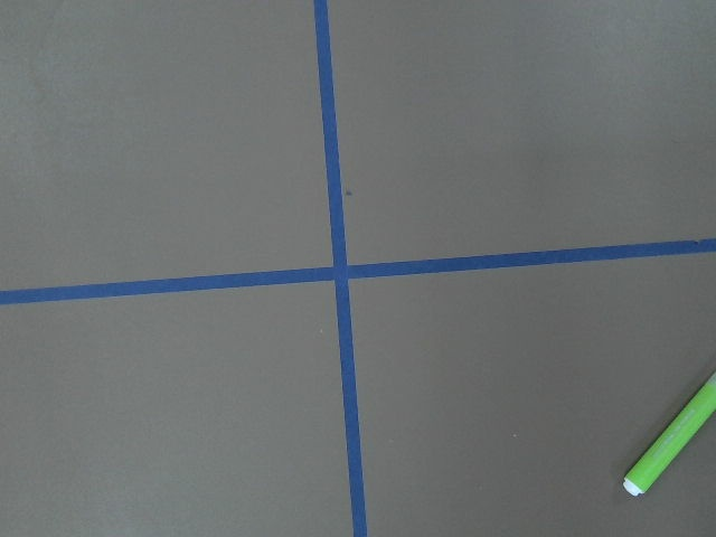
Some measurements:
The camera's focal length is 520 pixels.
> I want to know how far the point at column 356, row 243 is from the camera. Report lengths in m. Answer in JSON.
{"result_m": 0.386}
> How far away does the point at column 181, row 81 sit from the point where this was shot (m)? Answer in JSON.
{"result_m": 0.387}
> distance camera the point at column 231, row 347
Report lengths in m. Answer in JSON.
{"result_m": 0.384}
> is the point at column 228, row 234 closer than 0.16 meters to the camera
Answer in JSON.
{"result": false}
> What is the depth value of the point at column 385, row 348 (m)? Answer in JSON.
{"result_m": 0.385}
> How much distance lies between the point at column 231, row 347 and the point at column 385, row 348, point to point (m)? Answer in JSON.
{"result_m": 0.114}
